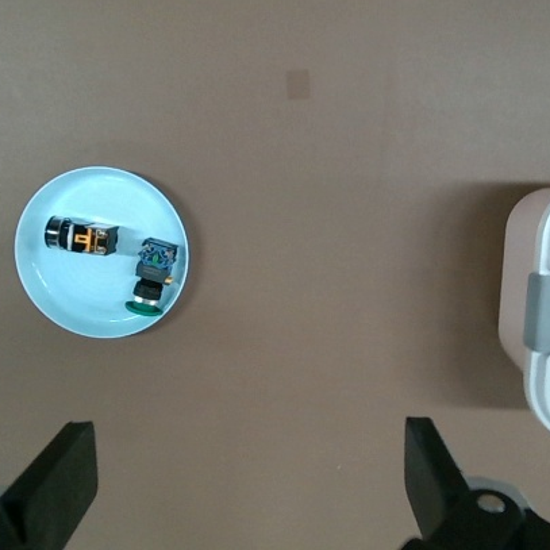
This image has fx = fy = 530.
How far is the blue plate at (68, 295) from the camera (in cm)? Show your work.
Real size ≈ 18.7 cm
Opposite edges: (39, 190), (164, 315)
Apparent size = √((164 - 39)² + (315 - 190)²) = 177 px
Distance from the camera = focal length · real size / apparent size = 530 · 18.7 / 177 = 56.0 cm
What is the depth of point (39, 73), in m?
0.55
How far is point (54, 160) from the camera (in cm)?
56.0
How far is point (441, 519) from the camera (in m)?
0.11
